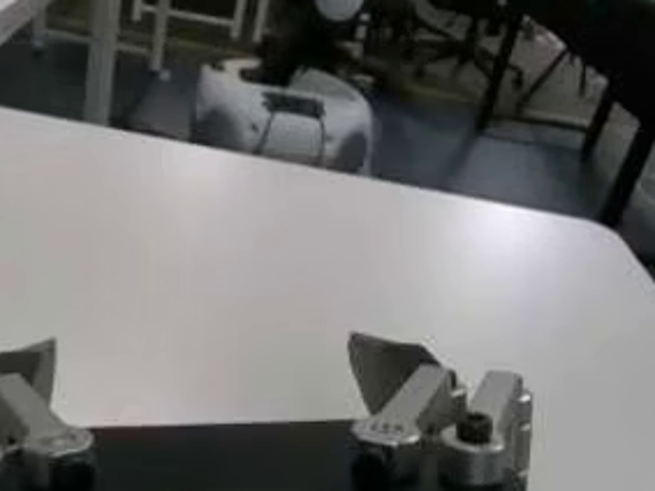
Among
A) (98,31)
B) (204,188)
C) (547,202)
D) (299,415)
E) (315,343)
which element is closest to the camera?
(299,415)

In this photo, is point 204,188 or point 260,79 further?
point 260,79

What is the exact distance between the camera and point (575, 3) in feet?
8.175

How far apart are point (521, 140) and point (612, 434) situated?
3.020 m

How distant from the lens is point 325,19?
2365mm

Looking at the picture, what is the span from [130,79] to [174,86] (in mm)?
174

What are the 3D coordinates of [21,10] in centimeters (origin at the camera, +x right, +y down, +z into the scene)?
(-37.6, -28.9, 89.8)

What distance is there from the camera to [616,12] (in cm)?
225.8

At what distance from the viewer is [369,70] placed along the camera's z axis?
355.5cm

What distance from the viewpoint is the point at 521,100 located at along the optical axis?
3.671m

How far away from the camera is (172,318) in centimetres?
41.0

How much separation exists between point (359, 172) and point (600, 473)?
2114 mm

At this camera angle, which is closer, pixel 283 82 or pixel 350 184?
pixel 350 184

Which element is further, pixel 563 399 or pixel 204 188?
pixel 204 188

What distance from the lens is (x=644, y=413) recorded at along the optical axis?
0.445 meters

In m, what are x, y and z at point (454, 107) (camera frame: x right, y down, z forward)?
(0.549, -0.612, 3.508)

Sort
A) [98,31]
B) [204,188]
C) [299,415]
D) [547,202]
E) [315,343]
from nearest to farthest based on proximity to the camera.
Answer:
[299,415] → [315,343] → [204,188] → [98,31] → [547,202]

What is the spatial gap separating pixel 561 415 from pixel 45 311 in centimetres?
27.8

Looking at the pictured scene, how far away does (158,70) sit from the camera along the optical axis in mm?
3053

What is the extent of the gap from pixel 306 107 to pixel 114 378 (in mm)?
2020

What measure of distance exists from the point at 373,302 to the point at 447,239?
0.119m

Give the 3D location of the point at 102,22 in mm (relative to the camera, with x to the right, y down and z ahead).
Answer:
(-517, -513, 1704)

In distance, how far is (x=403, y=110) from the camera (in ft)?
10.944
